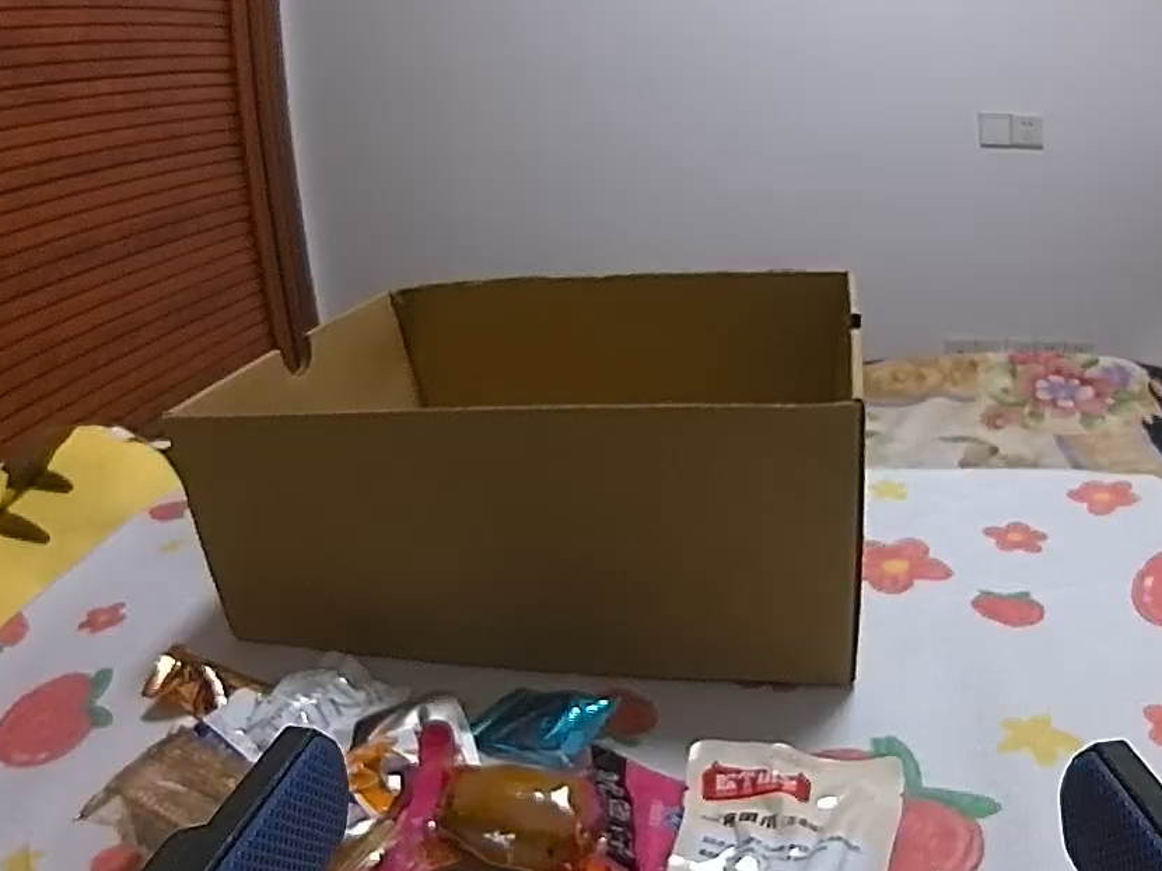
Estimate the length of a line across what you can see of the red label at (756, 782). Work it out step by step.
Actual size ≈ 3.7 cm
Edge pixels: (702, 781), (809, 783)
Size in pixels = √((809 − 702)² + (783 − 781)²) = 107 px
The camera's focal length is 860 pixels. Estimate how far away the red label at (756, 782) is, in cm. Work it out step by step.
Distance from the camera = focal length × actual size / size in pixels = 860 × 3.7 / 107 = 29.7 cm
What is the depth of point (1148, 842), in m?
0.08
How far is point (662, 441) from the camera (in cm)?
29.9
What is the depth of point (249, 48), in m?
1.12
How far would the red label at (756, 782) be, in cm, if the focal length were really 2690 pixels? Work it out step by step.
Distance from the camera = focal length × actual size / size in pixels = 2690 × 3.7 / 107 = 93.0 cm
